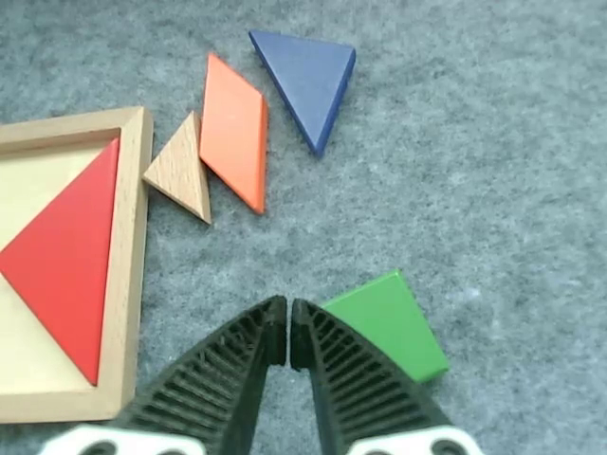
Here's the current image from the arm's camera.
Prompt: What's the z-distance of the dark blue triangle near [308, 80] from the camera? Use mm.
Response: 167 millimetres

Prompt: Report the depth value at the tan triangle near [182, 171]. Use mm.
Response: 165 millimetres

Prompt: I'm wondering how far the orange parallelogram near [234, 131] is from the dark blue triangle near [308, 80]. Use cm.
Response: 3.5 centimetres

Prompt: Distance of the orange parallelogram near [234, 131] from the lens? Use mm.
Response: 167 millimetres

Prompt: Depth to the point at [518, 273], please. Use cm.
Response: 14.5 centimetres

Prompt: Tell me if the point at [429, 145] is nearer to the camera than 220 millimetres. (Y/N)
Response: Y

